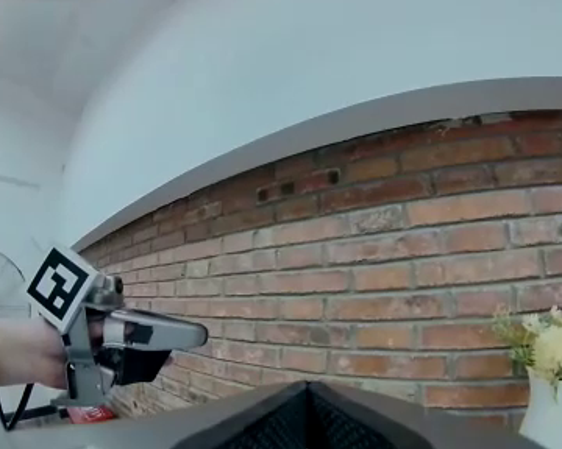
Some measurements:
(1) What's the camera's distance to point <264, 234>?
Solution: 59.4 cm
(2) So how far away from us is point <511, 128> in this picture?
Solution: 33.7 cm
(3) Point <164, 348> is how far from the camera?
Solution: 19.8 cm
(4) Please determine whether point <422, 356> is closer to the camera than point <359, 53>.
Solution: yep
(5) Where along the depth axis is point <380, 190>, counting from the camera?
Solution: 46.0 cm
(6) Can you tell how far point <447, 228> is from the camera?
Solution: 37.2 cm
